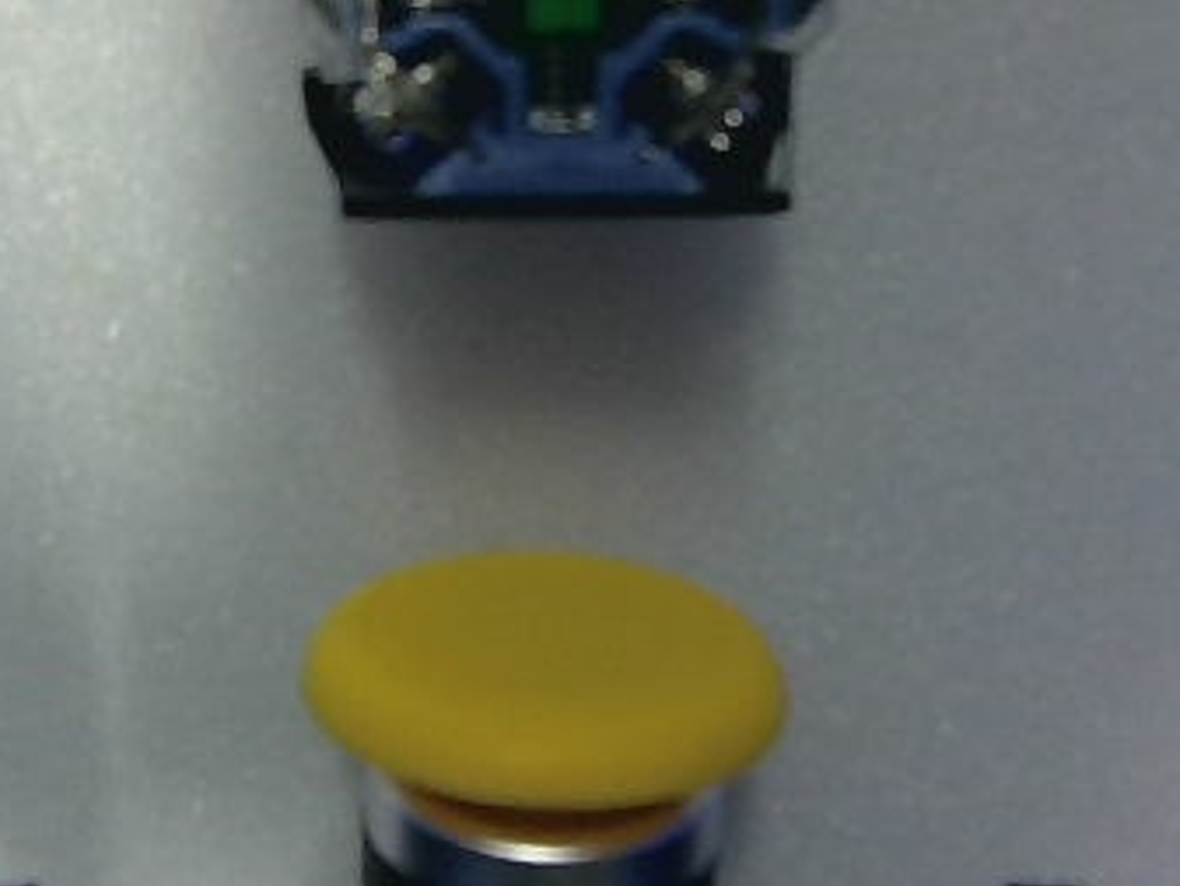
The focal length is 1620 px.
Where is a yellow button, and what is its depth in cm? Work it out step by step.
Location: (509, 677)
Opposite edges: (306, 682), (782, 682)
Size in the image = 782 - 306 = 476 px
Physical size ≈ 4.0 cm
Distance from the camera = focal length × physical size / size in the image = 1620 × 4.0 / 476 = 13.6 cm
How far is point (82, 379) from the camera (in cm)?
14.7
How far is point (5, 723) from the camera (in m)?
0.153
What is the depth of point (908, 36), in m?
0.142
